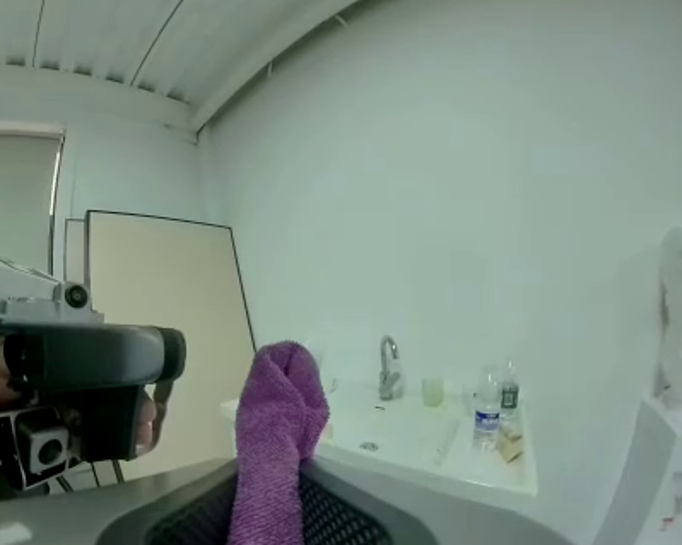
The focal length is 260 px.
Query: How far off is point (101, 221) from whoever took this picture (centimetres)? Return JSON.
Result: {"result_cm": 99.7}
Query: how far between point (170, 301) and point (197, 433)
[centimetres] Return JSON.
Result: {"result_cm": 71.1}
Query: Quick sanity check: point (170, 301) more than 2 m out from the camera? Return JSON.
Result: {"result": false}
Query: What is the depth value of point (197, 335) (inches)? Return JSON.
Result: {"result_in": 47.3}
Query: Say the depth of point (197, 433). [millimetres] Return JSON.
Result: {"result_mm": 983}
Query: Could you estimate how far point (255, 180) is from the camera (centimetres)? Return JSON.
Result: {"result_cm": 155.7}
